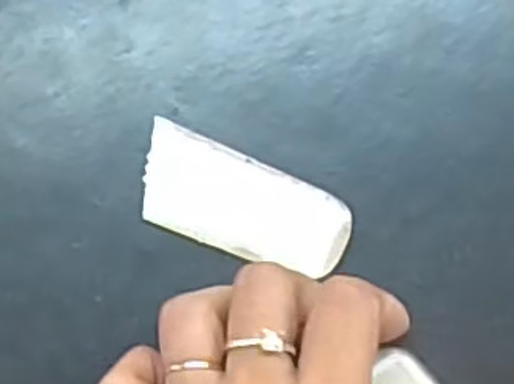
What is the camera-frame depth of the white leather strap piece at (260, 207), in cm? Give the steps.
Opposite edges: (145, 160), (345, 251)
Actual span parallel to the image plane ≈ 7.2 cm
Apparent span = √((345 − 145)² + (251 − 160)²) = 220 px
Focal length ≈ 910 px
Depth = focal length × actual span / apparent span = 910 × 7.2 / 220 = 29.8 cm
